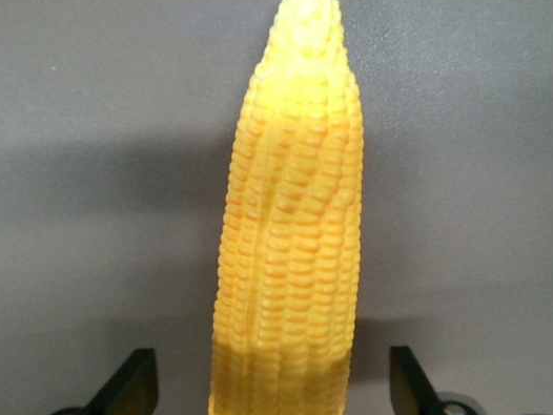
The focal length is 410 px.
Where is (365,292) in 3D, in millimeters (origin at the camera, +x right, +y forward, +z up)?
(36, 164, -35)

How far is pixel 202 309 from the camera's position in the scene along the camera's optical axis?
17.1 cm

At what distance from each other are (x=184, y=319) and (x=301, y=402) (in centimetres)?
6.3

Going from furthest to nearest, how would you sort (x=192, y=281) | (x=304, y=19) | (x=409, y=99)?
(x=192, y=281)
(x=409, y=99)
(x=304, y=19)

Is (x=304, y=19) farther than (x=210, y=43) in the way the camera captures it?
No

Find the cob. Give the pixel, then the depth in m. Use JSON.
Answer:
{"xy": [289, 216], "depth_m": 0.124}

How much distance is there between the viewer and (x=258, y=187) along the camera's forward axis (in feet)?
0.413

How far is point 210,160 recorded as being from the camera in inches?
6.17

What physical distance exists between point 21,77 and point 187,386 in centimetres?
14.0

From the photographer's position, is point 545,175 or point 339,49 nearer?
point 339,49

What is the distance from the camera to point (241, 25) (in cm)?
14.5

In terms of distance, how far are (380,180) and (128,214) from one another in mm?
99

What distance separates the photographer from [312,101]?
11.9 centimetres

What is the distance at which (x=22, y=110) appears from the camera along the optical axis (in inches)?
6.19

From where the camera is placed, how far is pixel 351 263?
0.131 meters

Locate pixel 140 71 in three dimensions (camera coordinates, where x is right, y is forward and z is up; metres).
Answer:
(-0.050, 0.151, 0.050)

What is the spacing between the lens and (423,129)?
148mm

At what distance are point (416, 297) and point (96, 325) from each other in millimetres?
134
